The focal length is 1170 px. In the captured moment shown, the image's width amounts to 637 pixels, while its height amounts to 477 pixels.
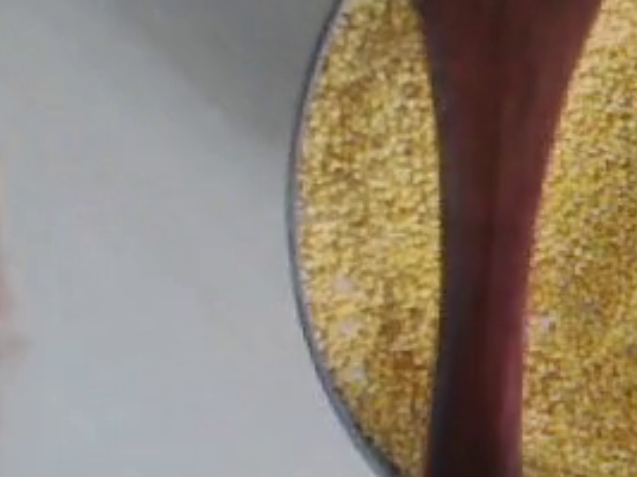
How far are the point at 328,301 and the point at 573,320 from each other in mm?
47

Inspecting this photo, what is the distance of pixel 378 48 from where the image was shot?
0.191 metres

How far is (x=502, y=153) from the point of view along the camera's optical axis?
10.2 centimetres

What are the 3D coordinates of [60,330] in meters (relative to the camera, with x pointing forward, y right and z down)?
(0.264, -0.055, 0.020)

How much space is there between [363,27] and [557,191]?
0.157 ft

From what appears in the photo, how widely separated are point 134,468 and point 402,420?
86mm

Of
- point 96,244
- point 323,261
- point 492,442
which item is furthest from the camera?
point 96,244

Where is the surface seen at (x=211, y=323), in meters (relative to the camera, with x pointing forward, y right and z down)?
(0.265, -0.024, 0.019)

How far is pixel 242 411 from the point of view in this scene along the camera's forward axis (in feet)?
0.885

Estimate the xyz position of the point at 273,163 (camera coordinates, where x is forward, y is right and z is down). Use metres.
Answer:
(0.258, -0.010, -0.016)

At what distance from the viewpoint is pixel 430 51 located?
0.104m

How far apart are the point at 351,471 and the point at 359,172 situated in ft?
0.339

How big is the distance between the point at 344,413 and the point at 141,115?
0.288ft

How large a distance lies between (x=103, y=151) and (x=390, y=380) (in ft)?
0.283

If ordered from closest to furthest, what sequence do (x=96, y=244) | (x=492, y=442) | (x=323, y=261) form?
1. (x=492, y=442)
2. (x=323, y=261)
3. (x=96, y=244)

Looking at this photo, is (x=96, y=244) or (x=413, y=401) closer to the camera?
(x=413, y=401)

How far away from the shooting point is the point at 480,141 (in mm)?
102

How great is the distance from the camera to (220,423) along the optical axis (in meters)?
0.270

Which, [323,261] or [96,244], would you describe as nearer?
[323,261]

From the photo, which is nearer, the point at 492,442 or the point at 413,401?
the point at 492,442

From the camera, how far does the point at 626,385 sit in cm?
21.5

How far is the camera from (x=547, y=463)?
21.1 centimetres

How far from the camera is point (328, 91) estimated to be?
192 millimetres
